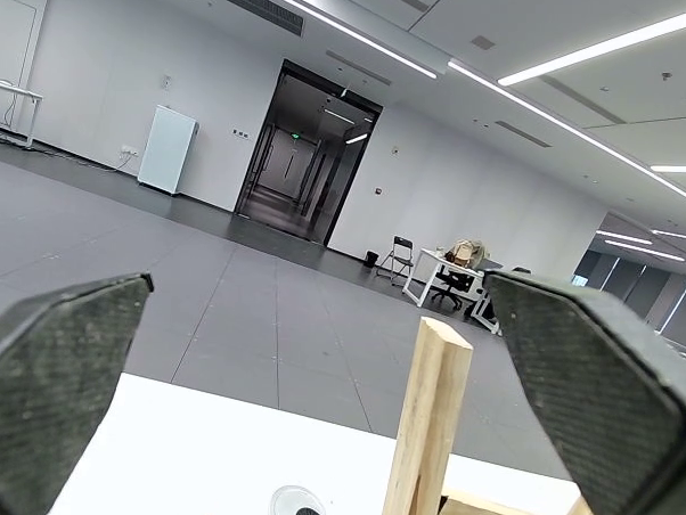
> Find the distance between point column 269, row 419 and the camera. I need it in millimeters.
406 mm
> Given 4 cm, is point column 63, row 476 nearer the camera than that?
No
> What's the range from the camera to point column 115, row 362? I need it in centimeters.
7.7 cm
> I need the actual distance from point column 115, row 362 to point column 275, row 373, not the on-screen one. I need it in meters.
1.945 m
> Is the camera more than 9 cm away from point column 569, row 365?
No
